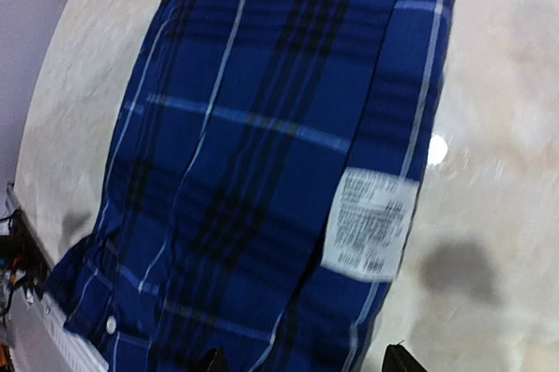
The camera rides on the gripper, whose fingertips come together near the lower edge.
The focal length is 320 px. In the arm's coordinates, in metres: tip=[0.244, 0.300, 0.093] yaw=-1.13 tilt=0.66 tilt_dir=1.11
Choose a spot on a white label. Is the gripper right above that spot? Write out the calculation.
White label: at (370, 219)
Going straight down, the gripper lands at: (360, 311)
Error right in the image: about 0.005 m
Error up in the image: about 0.046 m
Image right, in the arm's axes = (cos(yaw), sin(yaw)) = (cos(-1.13), sin(-1.13)) = (0.427, -0.904)
Image up, in the arm's axes = (-sin(yaw), cos(yaw)) = (0.904, 0.427)
Move = error right * image right + error up * image up = 0.005 * (0.427, -0.904) + 0.046 * (0.904, 0.427) = (0.044, 0.015) m
New position = tip + move = (0.244, 0.300) + (0.044, 0.015) = (0.288, 0.315) m
Length of the move = sqrt(0.044^2 + 0.015^2) = 0.046 m
Lined up (within 0.02 m)? 0.046 >= 0.02, so no
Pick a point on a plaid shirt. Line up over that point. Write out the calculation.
Plaid shirt: at (274, 83)
Going straight down, the gripper lands at: (360, 311)
Error right in the image: about -0.042 m
Error up in the image: about 0.122 m
Image right, in the arm's axes = (cos(yaw), sin(yaw)) = (cos(-1.13), sin(-1.13)) = (0.427, -0.904)
Image up, in the arm's axes = (-sin(yaw), cos(yaw)) = (0.904, 0.427)
Move = error right * image right + error up * image up = -0.042 * (0.427, -0.904) + 0.122 * (0.904, 0.427) = (0.092, 0.090) m
New position = tip + move = (0.244, 0.300) + (0.092, 0.090) = (0.336, 0.390) m
Length of the move = sqrt(0.092^2 + 0.090^2) = 0.129 m
Lined up before the move (within 0.02 m)? 0.129 >= 0.02, so no
